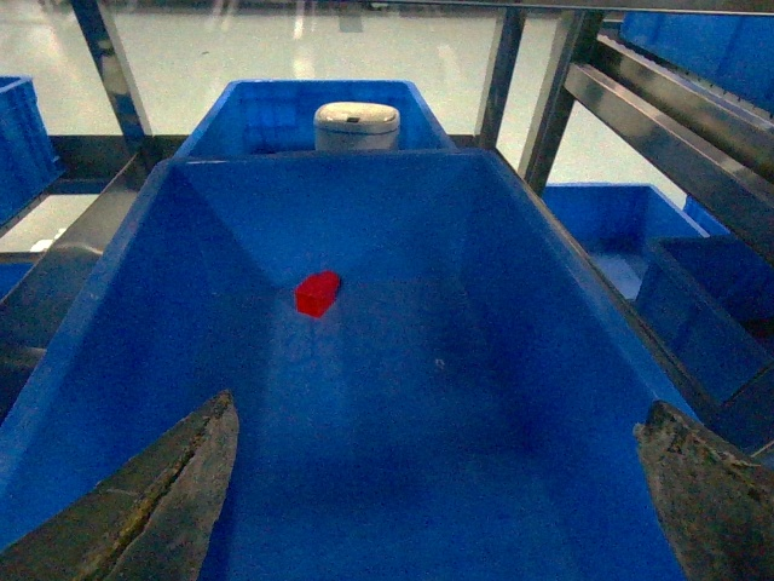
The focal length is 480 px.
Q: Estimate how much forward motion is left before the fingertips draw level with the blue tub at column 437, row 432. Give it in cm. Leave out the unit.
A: 24.8
